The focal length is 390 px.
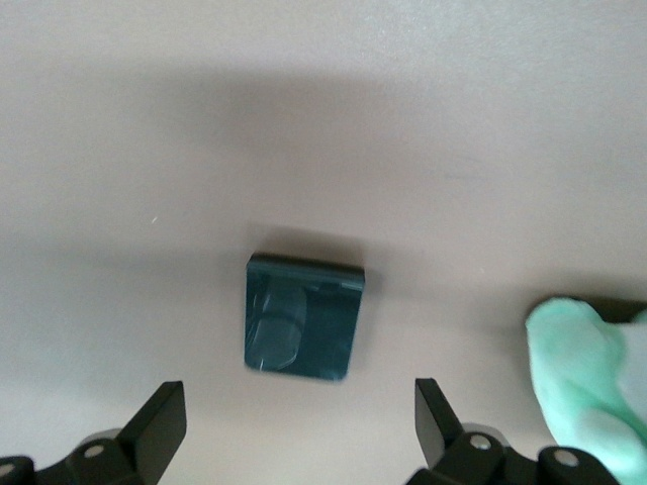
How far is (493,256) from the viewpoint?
0.236 meters

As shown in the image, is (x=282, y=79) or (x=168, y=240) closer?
(x=282, y=79)

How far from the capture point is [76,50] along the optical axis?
0.664ft

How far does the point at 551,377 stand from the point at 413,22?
198mm

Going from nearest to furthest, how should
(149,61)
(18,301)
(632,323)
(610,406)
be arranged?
(610,406), (149,61), (632,323), (18,301)

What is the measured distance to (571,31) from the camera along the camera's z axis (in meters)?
0.183

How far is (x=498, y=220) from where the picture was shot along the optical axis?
0.742 feet

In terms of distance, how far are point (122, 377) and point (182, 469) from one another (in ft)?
0.361

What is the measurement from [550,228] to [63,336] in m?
0.341

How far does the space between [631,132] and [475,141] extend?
0.078m

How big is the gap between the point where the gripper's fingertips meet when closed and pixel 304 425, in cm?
16.9

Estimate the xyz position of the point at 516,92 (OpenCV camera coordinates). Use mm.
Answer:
(96, -77, 196)

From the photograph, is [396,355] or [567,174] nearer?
[567,174]

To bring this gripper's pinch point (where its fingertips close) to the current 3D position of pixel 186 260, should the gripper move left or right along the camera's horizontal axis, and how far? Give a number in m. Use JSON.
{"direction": "left", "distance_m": 0.079}

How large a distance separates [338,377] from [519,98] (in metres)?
0.201

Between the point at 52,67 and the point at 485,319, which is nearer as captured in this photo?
the point at 52,67

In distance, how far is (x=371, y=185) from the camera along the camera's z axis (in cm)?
22.3

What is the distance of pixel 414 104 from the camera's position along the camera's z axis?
20.2 centimetres

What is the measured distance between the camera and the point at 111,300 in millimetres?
271

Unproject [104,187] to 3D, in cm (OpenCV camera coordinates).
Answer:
(-13.4, -3.4, 23.5)

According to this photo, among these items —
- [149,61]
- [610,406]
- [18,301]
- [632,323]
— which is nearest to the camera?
[610,406]

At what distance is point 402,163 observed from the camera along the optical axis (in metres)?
0.216

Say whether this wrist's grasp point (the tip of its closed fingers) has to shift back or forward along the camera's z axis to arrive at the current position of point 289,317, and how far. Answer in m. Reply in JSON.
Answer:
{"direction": "forward", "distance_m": 0.086}

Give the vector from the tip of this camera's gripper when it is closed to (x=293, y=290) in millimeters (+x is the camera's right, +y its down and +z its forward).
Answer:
(-9, -31, 77)

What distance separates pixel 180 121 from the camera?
215mm

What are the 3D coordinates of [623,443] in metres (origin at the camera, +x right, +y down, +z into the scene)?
(0.128, 0.086, 0.167)

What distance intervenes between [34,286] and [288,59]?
0.234m
